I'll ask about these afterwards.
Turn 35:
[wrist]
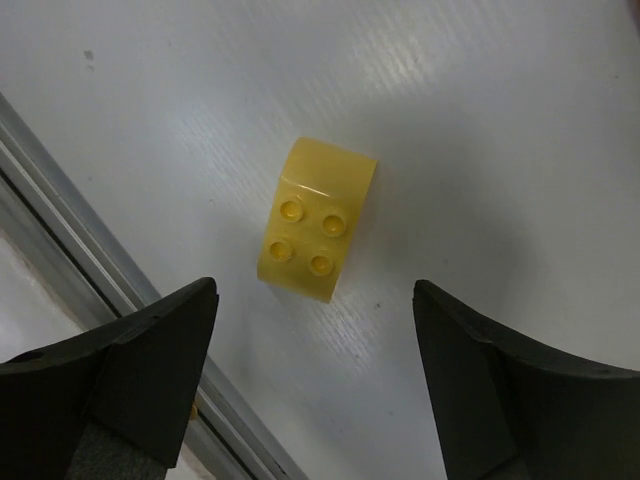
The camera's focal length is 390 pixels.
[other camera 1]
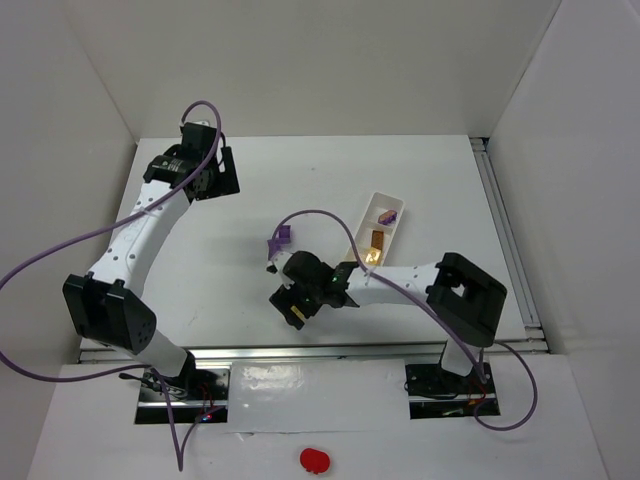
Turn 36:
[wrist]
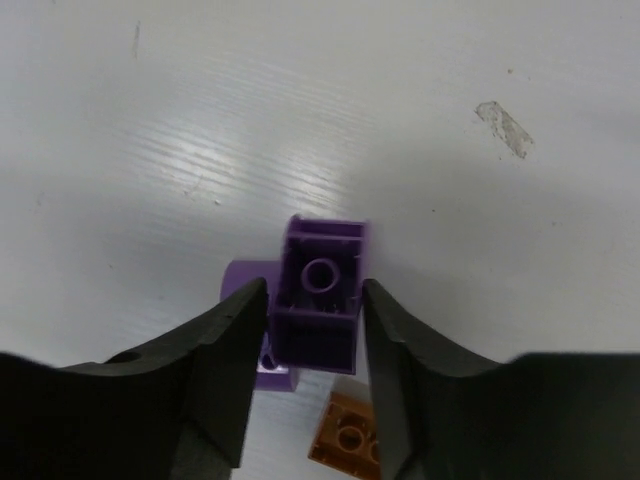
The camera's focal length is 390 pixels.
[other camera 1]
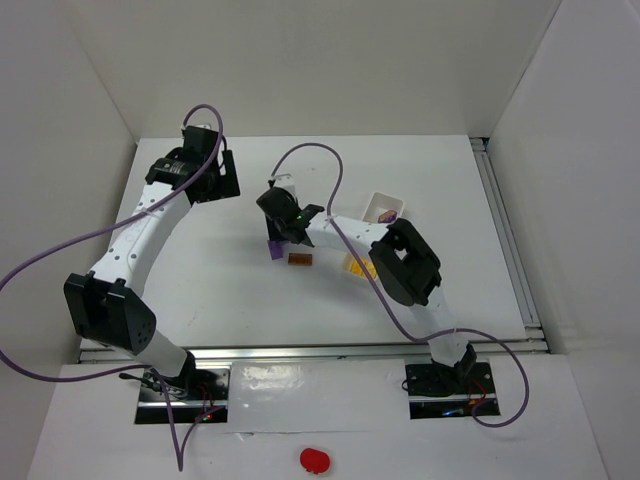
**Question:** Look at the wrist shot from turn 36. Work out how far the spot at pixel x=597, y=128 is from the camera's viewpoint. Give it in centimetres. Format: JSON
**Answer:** {"result_cm": 16.8}

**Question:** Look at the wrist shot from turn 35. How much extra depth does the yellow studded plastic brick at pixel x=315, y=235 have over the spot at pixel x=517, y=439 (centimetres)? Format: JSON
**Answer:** {"result_cm": 7.6}

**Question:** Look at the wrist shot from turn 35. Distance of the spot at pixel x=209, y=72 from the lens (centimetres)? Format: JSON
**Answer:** {"result_cm": 15.2}

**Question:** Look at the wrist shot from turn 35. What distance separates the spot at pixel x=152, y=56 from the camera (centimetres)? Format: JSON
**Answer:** {"result_cm": 15.4}

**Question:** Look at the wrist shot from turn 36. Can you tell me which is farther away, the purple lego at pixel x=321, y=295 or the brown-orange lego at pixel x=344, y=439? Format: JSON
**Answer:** {"result": "brown-orange lego"}

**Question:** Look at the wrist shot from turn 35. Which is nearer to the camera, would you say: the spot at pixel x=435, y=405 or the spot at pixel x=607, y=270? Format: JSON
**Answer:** {"result": "spot at pixel x=435, y=405"}

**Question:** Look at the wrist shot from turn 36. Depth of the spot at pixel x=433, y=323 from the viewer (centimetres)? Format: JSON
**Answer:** {"result_cm": 18.2}

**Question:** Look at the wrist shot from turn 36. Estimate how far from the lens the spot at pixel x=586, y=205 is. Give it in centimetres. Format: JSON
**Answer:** {"result_cm": 17.2}

